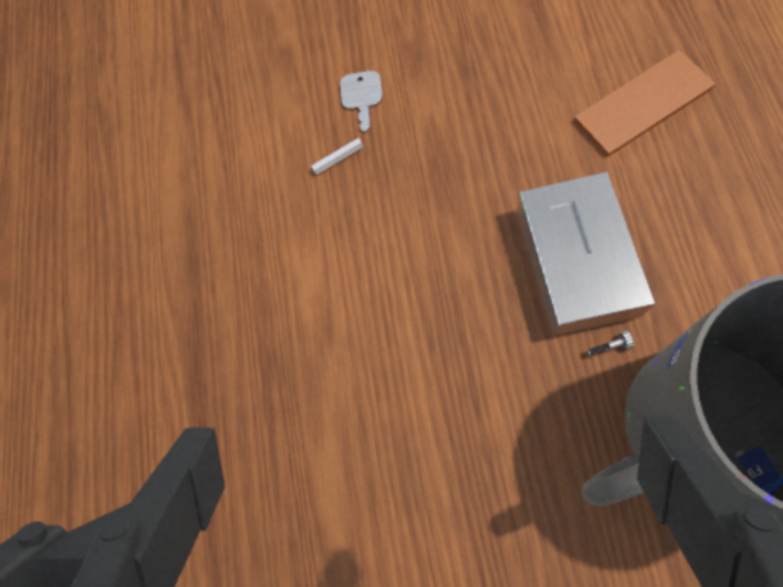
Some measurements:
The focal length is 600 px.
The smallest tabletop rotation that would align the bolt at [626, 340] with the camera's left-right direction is 18 degrees.
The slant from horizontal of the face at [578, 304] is 0 degrees.
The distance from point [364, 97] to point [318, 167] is 5.8 centimeters.
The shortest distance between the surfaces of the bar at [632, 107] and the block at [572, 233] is 2.3 centimeters.
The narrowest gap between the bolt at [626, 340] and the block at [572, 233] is 0.7 centimeters.
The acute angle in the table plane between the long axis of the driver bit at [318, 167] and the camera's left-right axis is 31 degrees.
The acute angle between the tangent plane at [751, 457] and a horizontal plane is 0 degrees.
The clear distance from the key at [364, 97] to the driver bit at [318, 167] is 0.7 centimeters.
